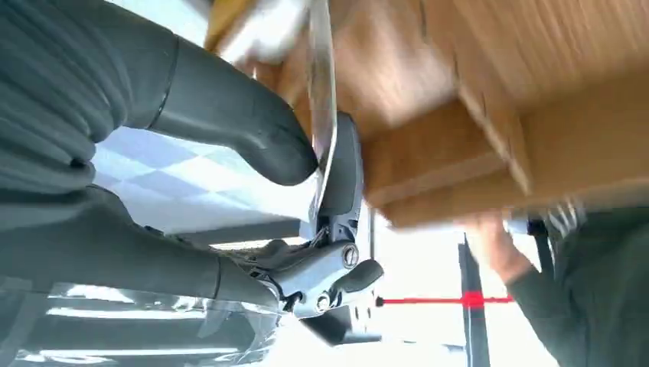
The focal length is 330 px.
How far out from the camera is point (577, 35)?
160 millimetres

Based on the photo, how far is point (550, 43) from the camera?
16.6 cm

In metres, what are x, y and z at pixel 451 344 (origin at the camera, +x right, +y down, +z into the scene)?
(1.073, 1.344, 2.782)

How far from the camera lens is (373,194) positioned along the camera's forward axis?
0.219m

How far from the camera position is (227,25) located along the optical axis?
0.558 ft

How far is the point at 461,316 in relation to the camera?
2.832 metres

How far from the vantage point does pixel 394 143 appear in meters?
0.220

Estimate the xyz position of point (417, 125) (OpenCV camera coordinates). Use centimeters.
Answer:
(5.9, -3.9, 21.2)

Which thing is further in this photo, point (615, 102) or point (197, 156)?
point (197, 156)

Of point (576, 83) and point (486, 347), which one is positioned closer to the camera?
point (576, 83)

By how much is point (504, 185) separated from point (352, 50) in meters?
0.115

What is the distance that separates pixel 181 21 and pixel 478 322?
9.902 ft

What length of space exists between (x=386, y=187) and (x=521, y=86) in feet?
0.313

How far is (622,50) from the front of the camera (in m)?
0.160

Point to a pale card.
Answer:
[321,115]

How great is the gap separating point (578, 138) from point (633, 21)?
55 millimetres

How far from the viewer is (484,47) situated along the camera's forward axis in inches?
6.87

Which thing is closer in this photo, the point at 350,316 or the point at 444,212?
the point at 444,212
